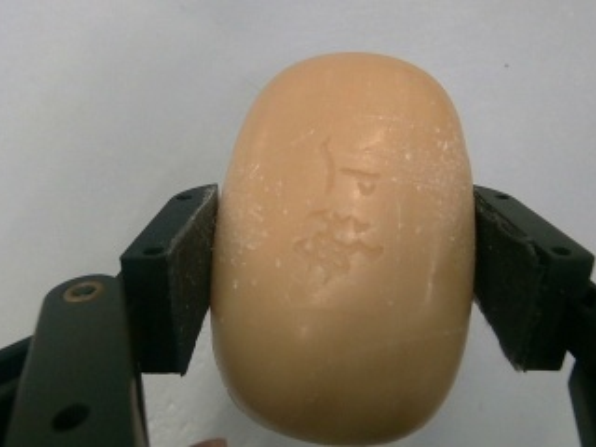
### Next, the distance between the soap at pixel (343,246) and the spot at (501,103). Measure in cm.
13.3 cm

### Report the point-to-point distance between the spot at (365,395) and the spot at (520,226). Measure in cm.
4.5 cm

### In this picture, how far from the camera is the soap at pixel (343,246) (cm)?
7.4 cm

